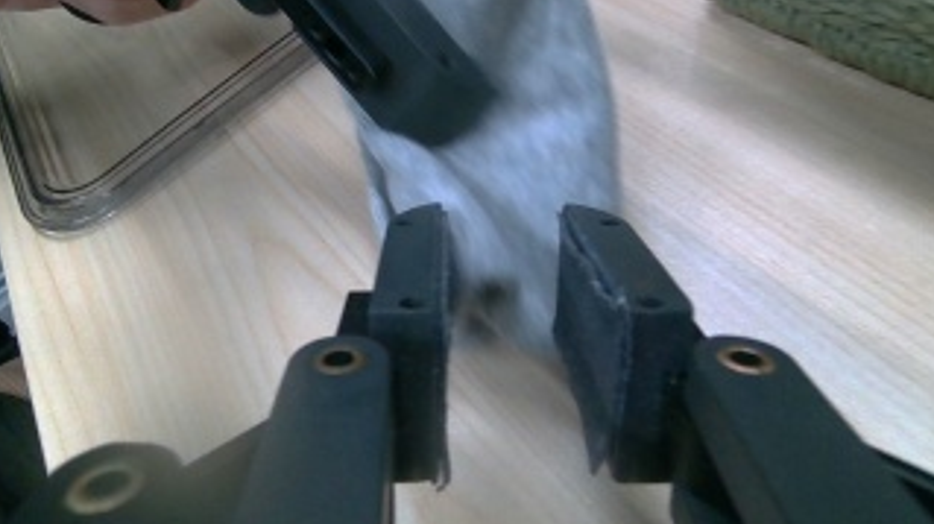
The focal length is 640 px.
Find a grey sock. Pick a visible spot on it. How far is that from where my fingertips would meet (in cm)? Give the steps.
Where the fingertips would meet: at (497, 254), depth ≈ 11.2 cm
Grey sock: at (531, 162), depth ≈ 11.7 cm
Ahead = object depth − fingertip depth = 11.7 − 11.2 = 0.5 cm
Right of the fingertips ≈ 0.7 cm
Down from the fingertips ≈ -1.7 cm
Distance = √(ahead² + right² + down²) = √(0.5² + 0.7² + (-1.7)²) = 1.9 cm
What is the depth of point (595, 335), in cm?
8.0
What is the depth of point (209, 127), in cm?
20.2
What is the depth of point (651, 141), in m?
0.15
